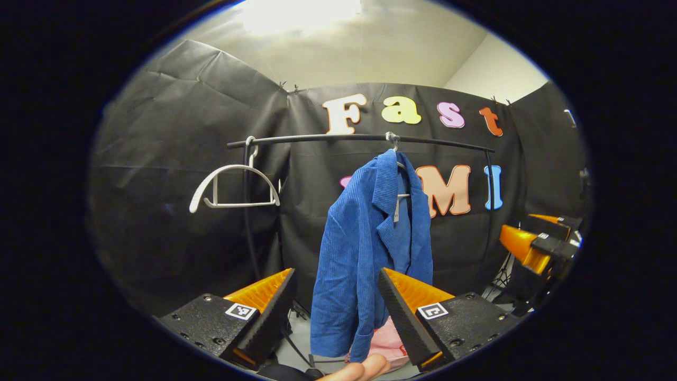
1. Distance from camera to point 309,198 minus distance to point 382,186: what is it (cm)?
55.9
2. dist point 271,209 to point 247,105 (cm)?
59.5
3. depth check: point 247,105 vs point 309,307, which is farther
point 309,307
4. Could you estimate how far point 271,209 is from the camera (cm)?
78.5
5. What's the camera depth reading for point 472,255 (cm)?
65.8
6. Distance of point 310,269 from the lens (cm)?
81.1
